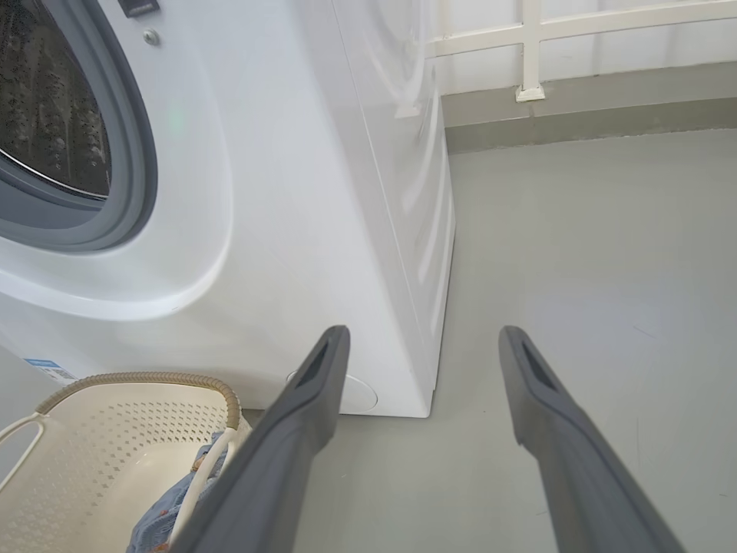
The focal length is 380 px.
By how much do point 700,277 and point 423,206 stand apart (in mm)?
436

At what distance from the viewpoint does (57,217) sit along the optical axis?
395 millimetres

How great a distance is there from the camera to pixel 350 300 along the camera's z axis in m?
0.319

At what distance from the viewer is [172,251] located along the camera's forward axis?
1.162 ft

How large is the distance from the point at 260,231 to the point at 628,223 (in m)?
0.629

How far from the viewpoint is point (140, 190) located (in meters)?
0.307

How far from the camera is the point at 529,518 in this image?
35.6cm

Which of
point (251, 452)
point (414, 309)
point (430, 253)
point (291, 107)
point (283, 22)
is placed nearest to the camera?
point (251, 452)

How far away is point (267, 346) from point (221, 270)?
10.9cm

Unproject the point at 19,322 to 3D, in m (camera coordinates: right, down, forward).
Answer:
(-0.415, 0.054, 0.479)

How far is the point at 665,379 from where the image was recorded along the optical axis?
408mm

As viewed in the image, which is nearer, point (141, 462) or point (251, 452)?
point (251, 452)

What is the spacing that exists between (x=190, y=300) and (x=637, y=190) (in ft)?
2.533

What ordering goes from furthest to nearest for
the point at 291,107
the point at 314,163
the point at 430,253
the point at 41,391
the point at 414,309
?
the point at 41,391, the point at 430,253, the point at 414,309, the point at 314,163, the point at 291,107

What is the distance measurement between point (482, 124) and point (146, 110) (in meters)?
0.787

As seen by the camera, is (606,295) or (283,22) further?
(606,295)

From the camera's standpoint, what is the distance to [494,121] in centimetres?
86.2

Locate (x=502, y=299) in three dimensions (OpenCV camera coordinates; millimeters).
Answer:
(213, 36, 573)

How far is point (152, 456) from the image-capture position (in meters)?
0.554

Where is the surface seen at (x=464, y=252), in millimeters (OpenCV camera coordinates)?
(178, -44, 674)

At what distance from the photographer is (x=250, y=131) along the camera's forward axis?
0.746ft

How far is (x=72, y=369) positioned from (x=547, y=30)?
3.505 feet

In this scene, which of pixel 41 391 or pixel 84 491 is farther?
pixel 41 391
